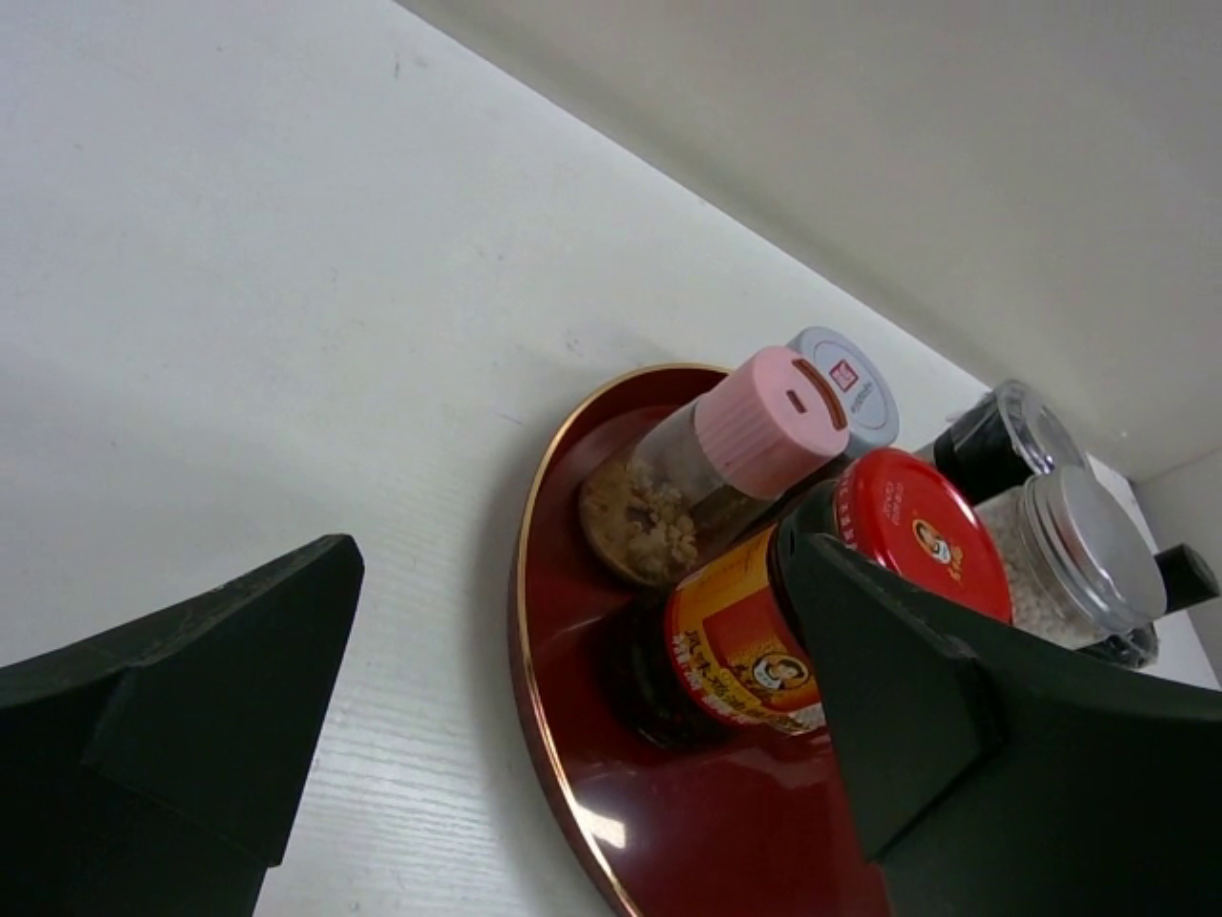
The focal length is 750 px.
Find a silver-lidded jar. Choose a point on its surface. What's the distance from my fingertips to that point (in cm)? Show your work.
Where the fingertips would meet: pixel (573, 552), depth ≈ 14.9 cm
Silver-lidded jar: pixel (1083, 577), depth ≈ 23.3 cm
Ahead = object depth - fingertip depth = 23.3 - 14.9 = 8.4 cm
Right of the fingertips ≈ 15.8 cm
Down from the fingertips ≈ 1.8 cm
Straight-line distance = sqrt(ahead^2 + right^2 + down^2) = sqrt(8.4^2 + 15.8^2 + 1.8^2) = 18.0 cm
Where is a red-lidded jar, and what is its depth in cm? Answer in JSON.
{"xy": [707, 660], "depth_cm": 24.4}
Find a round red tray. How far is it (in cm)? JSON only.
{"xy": [736, 830], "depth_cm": 29.1}
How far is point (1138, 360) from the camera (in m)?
0.667
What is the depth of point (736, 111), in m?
0.511
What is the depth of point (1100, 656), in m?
0.302
